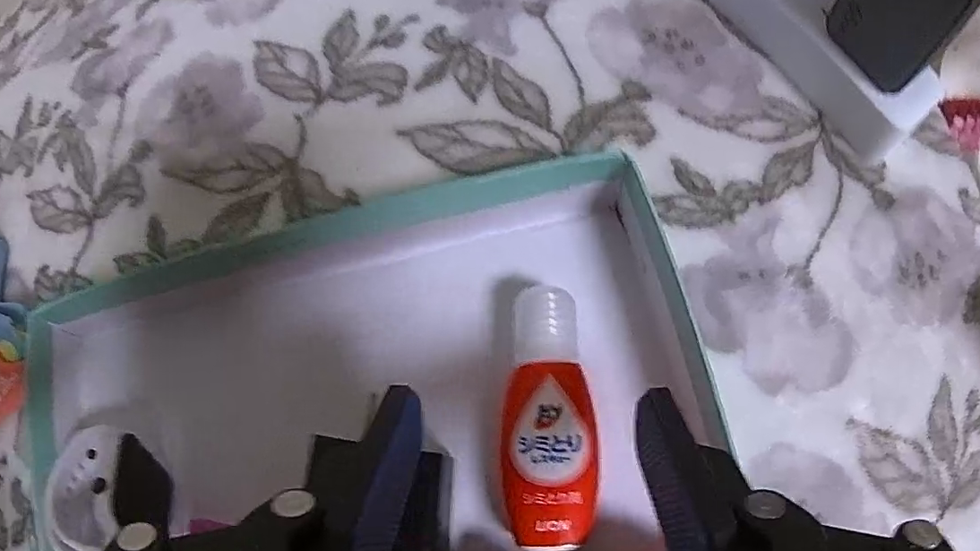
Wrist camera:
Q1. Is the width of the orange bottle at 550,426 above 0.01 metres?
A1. yes

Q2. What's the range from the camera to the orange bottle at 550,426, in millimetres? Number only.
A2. 143

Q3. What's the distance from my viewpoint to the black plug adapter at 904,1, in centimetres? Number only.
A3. 14

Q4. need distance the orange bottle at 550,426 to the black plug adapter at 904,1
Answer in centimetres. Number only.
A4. 18

